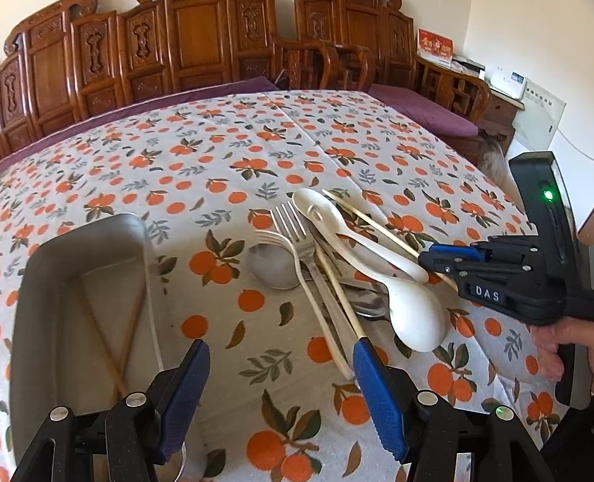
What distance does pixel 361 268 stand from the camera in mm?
246

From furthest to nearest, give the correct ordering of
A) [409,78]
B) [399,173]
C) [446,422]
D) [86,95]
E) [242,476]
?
1. [409,78]
2. [86,95]
3. [399,173]
4. [242,476]
5. [446,422]

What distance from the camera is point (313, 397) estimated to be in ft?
0.55

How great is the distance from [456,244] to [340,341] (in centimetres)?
19.2

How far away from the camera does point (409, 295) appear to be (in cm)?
20.5

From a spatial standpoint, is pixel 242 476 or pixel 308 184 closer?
pixel 242 476

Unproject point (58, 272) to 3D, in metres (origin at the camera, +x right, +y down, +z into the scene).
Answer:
(-0.222, 0.023, 0.193)

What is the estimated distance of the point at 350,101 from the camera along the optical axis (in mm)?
631

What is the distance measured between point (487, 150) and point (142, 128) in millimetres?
1752

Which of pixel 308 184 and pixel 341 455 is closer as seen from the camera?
pixel 341 455

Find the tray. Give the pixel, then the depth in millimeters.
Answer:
(54, 254), 185 millimeters

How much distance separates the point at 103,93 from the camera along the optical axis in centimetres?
90.2

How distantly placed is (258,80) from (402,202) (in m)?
1.05

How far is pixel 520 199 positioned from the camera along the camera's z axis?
53.46 inches

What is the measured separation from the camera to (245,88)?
3.351 feet

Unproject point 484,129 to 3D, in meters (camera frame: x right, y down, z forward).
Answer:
(1.031, -0.642, 1.219)

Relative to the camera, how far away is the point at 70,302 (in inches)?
7.67

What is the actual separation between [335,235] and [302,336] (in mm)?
111
